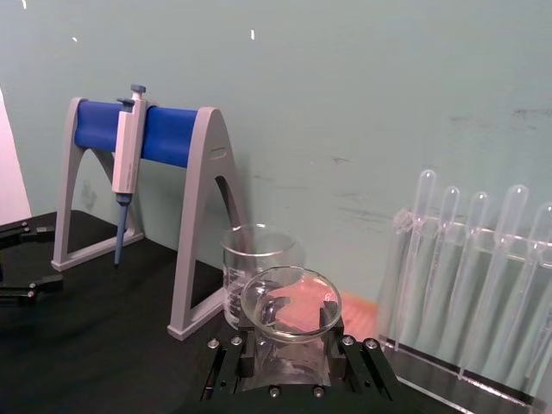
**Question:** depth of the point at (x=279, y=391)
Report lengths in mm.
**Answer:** That's 103 mm.

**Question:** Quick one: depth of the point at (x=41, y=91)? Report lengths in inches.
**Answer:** The depth is 30.2 in.

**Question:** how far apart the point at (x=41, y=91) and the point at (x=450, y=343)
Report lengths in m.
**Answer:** Looks like 0.926 m.

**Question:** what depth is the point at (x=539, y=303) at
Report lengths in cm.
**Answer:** 32.0 cm or so.

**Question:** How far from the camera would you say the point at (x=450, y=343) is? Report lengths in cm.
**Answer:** I'd estimate 38.5 cm.

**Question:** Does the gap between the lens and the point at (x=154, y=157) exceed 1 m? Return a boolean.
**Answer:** false

